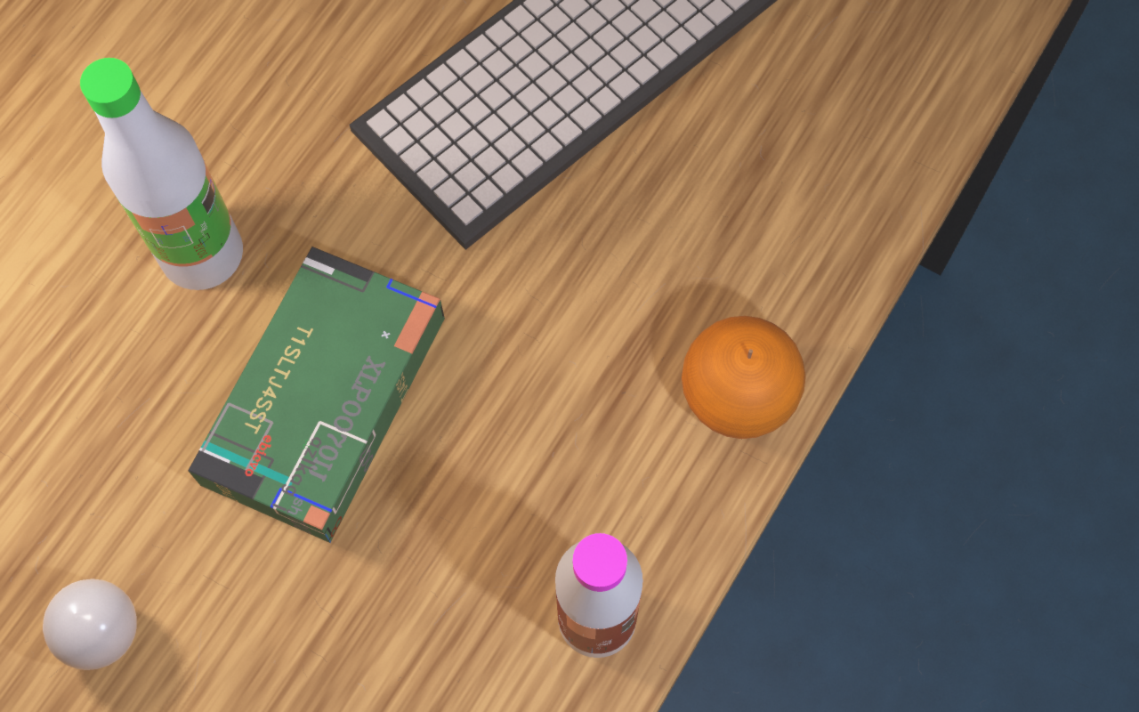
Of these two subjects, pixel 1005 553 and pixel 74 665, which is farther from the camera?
pixel 1005 553

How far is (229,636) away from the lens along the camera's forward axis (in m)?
0.982

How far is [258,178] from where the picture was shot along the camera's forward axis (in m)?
1.102

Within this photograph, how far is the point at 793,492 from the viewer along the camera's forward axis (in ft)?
5.416

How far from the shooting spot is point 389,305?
1.025 meters

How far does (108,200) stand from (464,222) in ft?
0.859

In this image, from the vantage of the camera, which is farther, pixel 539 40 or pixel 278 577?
pixel 539 40

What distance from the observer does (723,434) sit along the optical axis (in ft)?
3.275

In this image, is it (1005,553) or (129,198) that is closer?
(129,198)

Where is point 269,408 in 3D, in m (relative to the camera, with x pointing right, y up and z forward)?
(-0.198, -0.035, 0.999)

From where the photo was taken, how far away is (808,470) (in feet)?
5.445

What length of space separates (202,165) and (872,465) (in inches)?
36.57

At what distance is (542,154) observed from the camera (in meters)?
1.088

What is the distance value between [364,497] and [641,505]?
0.186 meters

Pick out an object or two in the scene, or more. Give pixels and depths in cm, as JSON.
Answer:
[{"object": "ball", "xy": [90, 624], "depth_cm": 93.0}]

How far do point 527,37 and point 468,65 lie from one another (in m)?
0.049

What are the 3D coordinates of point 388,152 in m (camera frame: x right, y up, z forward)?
(-0.131, 0.147, 1.093)

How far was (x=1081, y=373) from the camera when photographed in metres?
1.698
